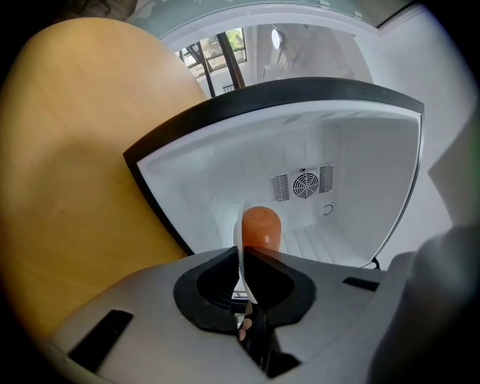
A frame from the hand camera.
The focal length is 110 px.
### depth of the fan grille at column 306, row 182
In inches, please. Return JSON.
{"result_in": 12.8}

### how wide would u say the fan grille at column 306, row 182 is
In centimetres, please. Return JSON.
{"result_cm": 8.5}

